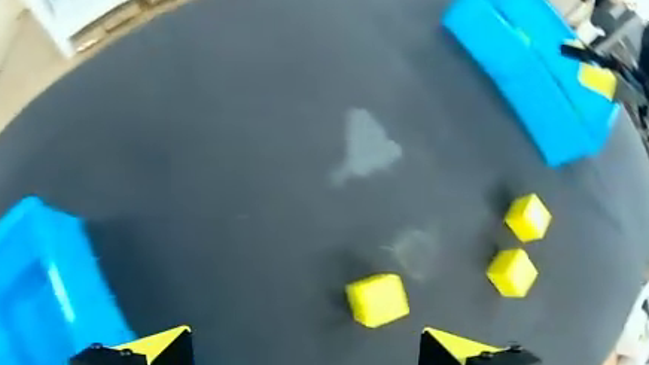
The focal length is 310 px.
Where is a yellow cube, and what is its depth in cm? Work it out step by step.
Location: (377, 298)
Endpoints: (369, 275), (385, 324)
Span in the image = sqrt((385 - 369)^2 + (324 - 275)^2) = 52 px
Physical span ≈ 3.6 cm
Depth = focal length * physical span / span in the image = 310 * 3.6 / 52 = 21.5 cm
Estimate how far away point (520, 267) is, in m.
0.223
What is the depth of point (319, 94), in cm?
26.3
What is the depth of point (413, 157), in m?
0.263
